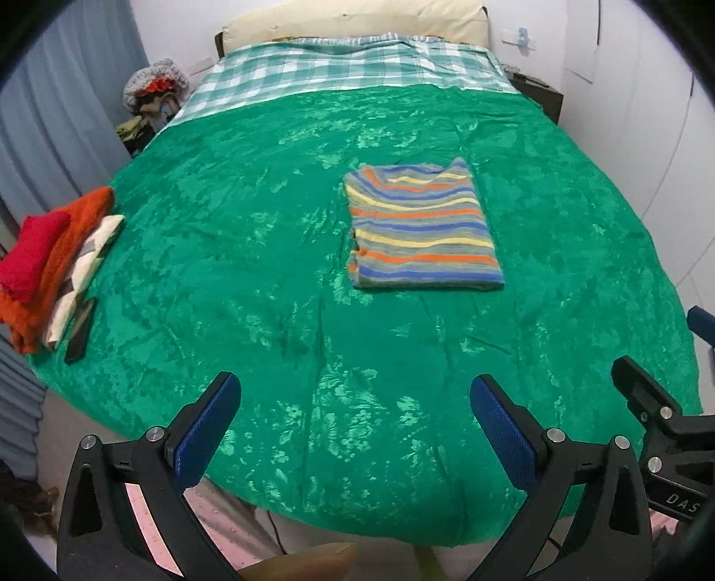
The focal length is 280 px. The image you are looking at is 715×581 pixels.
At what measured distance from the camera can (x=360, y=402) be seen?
251 mm

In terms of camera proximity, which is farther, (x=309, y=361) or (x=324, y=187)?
(x=324, y=187)

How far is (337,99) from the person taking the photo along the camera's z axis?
755 millimetres

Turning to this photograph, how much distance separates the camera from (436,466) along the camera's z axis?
208 mm

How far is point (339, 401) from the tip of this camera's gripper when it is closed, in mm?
140

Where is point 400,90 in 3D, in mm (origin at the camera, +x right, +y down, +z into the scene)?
(166, -745, 788)

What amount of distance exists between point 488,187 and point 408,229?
18.7 cm

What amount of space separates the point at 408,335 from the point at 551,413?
0.18 metres

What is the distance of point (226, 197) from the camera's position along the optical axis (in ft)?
1.53

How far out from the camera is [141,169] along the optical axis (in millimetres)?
706

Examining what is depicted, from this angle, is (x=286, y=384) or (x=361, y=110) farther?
(x=361, y=110)

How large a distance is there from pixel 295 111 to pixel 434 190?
620 millimetres

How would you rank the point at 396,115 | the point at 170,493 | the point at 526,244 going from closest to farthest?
the point at 170,493 → the point at 526,244 → the point at 396,115

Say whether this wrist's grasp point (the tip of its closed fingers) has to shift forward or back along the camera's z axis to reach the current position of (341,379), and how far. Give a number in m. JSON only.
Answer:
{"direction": "forward", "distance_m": 0.135}

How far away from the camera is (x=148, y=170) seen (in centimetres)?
67.5

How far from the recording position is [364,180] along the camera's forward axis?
423 mm

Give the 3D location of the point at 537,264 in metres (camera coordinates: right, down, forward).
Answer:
(0.247, -0.043, 0.313)

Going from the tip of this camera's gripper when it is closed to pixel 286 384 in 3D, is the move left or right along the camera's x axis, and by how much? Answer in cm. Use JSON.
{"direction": "left", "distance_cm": 6.9}

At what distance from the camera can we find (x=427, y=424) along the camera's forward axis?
0.23 metres

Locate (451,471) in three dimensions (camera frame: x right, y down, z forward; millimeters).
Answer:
(88, 158, 204)

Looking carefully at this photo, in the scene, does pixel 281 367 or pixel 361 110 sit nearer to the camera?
pixel 281 367

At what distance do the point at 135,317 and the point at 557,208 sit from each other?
72.0 centimetres

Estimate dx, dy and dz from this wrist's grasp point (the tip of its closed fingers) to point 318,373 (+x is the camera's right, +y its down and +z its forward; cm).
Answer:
(-3.5, 4.3, 14.0)

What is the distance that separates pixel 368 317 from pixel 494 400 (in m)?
0.21

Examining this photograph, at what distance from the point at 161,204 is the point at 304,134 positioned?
1.263 ft

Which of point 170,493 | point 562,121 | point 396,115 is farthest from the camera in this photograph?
point 562,121

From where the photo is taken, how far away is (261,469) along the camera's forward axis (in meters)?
0.22
